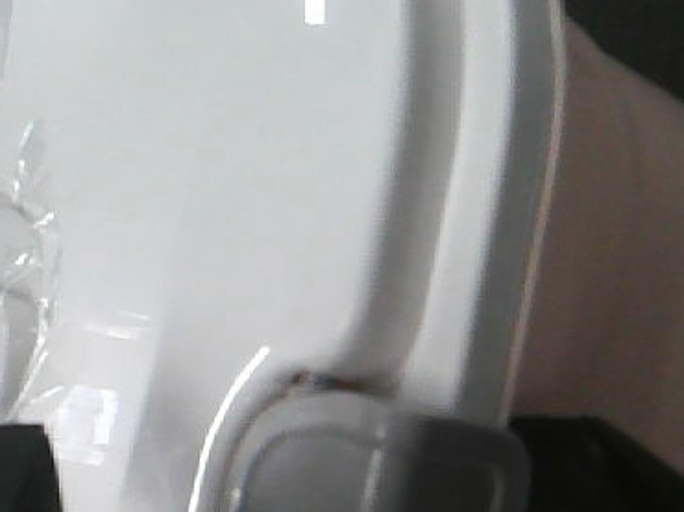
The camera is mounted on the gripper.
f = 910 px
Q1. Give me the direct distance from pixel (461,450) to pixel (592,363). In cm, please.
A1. approx 5.3cm

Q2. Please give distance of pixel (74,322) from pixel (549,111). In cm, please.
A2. Best guess: 8.2cm.

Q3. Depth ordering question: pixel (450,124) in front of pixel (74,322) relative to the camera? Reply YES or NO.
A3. YES

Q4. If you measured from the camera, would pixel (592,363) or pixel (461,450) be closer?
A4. Pixel (461,450) is in front.

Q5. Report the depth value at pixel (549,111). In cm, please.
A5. I'd say 9.5cm.

